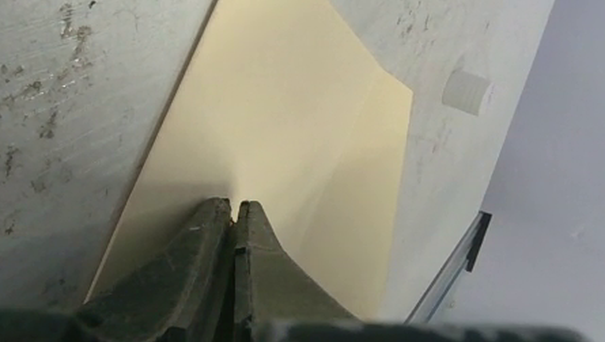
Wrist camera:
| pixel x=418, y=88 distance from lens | 270 mm. |
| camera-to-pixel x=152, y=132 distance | 118 mm. |
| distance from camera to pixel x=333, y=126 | 198 mm. |
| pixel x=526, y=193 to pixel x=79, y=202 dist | 650 mm. |
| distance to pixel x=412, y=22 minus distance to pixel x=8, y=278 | 126 mm. |
